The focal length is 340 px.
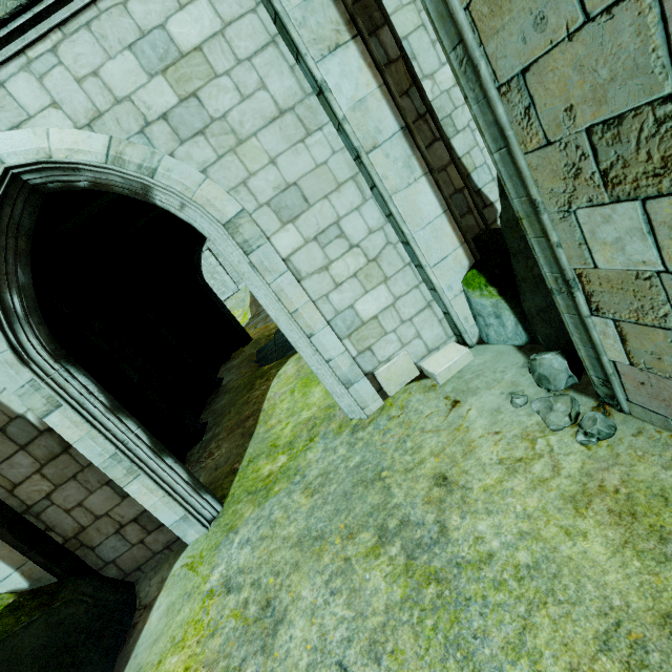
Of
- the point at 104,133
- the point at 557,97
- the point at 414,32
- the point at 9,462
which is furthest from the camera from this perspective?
the point at 414,32

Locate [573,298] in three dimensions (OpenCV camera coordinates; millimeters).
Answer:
(1705, -267, 2408)

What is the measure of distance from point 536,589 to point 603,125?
2664 mm

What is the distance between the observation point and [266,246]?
163 inches

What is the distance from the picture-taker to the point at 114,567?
4.80m

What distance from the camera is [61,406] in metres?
4.09

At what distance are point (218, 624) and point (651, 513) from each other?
385cm

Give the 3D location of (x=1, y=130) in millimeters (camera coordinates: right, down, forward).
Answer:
(-3425, -2102, 3441)

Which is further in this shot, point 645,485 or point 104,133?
point 104,133

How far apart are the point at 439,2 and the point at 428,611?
12.8 ft

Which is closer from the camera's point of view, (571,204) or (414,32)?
(571,204)

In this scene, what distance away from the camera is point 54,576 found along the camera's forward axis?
168 inches

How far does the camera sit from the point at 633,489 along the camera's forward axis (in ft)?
7.47

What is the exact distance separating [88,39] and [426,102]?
4.08 meters

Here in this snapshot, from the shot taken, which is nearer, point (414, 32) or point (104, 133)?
point (104, 133)

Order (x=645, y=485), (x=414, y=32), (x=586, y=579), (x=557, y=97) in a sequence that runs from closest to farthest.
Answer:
(x=557, y=97)
(x=586, y=579)
(x=645, y=485)
(x=414, y=32)

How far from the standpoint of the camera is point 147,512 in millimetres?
4707

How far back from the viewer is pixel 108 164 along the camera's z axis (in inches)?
143

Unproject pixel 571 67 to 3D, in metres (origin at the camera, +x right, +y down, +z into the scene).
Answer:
(1.07, -1.21, 1.52)

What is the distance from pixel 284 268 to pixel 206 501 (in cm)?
361

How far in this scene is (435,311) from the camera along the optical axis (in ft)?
16.0

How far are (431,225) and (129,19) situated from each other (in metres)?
3.87

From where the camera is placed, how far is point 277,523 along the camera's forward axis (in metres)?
4.15
